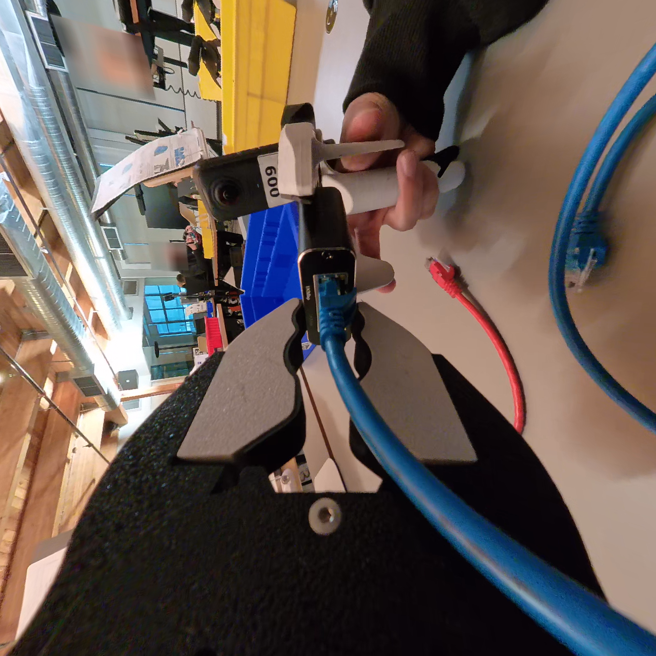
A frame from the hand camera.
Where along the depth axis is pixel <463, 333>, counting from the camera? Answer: Around 9 in
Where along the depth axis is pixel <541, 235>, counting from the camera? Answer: Around 7 in
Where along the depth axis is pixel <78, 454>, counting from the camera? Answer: Around 195 in
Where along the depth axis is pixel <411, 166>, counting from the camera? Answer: Around 6 in
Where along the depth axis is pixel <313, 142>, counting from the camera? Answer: Around 5 in
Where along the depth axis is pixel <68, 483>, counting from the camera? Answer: Around 182 in
